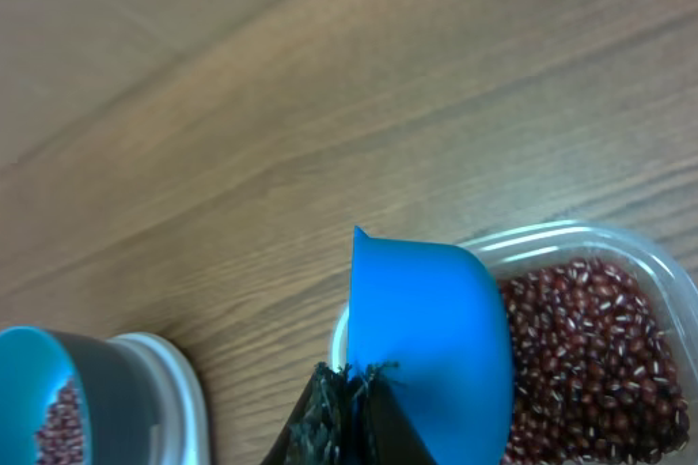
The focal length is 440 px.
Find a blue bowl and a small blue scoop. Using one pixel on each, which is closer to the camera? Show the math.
Blue bowl: at (29, 358), depth ≈ 32.8 cm
Small blue scoop: at (427, 324), depth ≈ 11.8 cm
Compare the depths: 11.8 < 32.8
Closer to the camera: small blue scoop
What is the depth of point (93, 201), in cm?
45.8
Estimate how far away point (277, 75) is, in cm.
37.5
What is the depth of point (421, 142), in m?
0.30
